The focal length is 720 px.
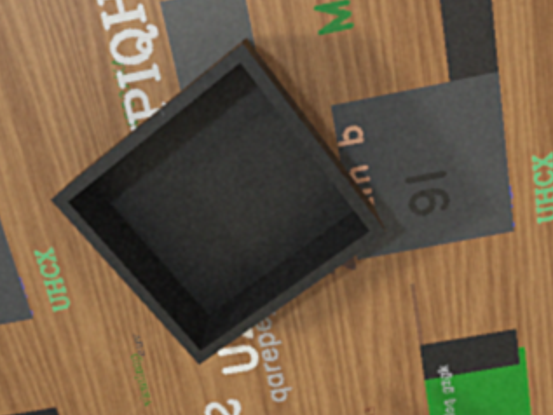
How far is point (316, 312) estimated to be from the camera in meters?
0.325

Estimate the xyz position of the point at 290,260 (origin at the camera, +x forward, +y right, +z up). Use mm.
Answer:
(309, 6, -23)

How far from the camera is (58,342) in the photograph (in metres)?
0.329

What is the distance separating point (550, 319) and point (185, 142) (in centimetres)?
18.1

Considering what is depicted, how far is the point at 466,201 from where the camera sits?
12.22 inches

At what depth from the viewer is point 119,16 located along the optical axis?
289 millimetres

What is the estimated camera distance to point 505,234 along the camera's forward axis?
0.315 m

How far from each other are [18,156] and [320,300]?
145 mm

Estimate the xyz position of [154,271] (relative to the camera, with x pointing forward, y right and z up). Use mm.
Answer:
(301, -51, -27)

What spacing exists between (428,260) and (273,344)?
3.14 inches

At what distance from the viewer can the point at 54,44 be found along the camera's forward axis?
0.292 metres

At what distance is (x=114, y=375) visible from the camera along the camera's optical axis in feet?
1.095

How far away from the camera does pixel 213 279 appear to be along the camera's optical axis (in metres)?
0.317

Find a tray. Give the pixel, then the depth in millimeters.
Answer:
(222,204), 308 millimeters
